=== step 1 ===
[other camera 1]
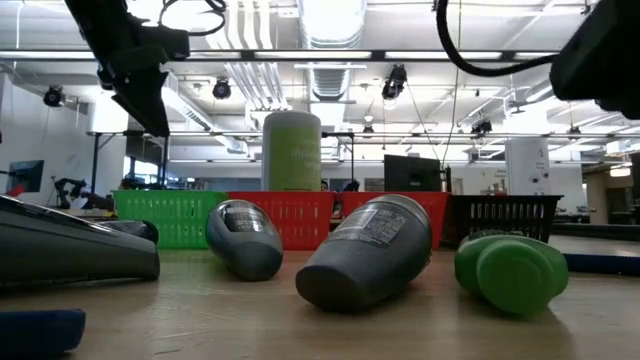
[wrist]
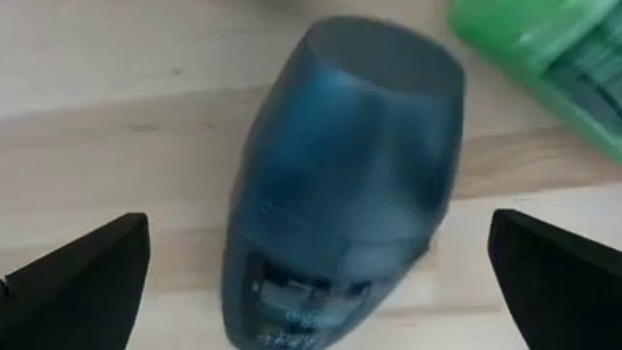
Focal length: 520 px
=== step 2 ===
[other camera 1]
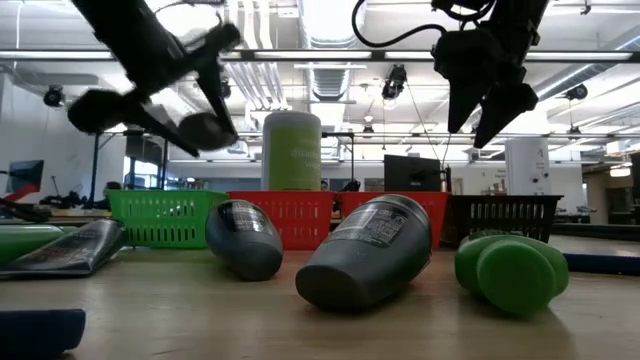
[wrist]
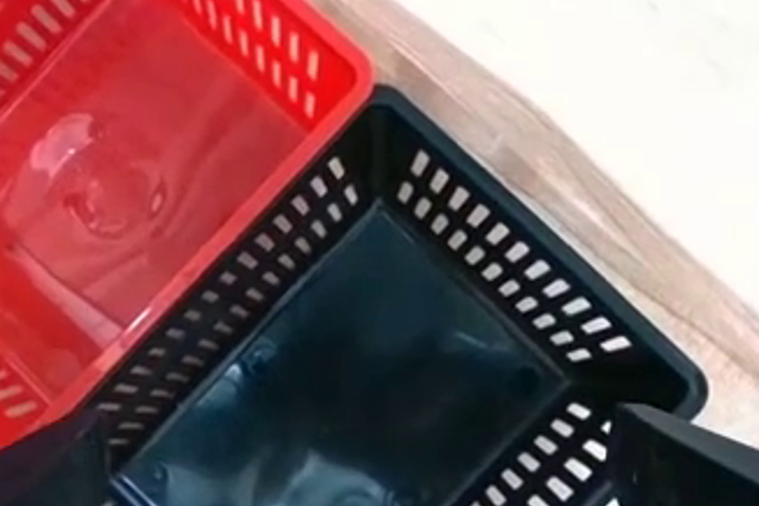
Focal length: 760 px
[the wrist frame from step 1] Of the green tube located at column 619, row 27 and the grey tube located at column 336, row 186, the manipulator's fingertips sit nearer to the grey tube.
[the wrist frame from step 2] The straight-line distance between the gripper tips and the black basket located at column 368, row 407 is 12.7 cm.
